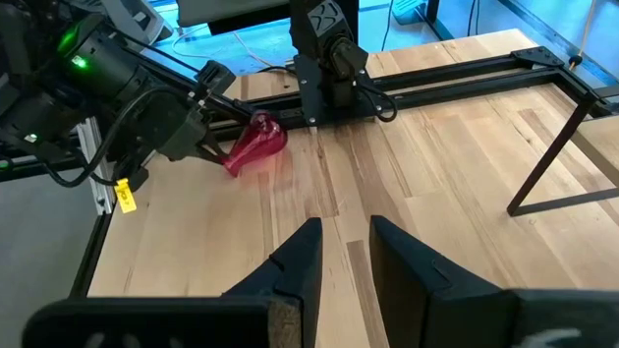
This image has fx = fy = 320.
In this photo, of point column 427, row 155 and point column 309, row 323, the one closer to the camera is point column 309, row 323.
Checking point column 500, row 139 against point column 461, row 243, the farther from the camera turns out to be point column 500, row 139.
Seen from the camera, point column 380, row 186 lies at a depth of 434 mm.
